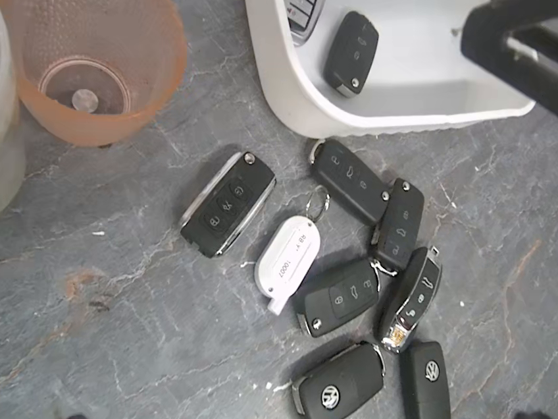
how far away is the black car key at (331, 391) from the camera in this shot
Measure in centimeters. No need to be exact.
27 centimeters
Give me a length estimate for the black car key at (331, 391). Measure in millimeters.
65 millimeters
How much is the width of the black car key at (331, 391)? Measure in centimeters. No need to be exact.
3 centimeters
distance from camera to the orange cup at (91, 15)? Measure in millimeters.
227 millimeters
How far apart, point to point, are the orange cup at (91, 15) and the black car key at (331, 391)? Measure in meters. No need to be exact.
0.24 meters
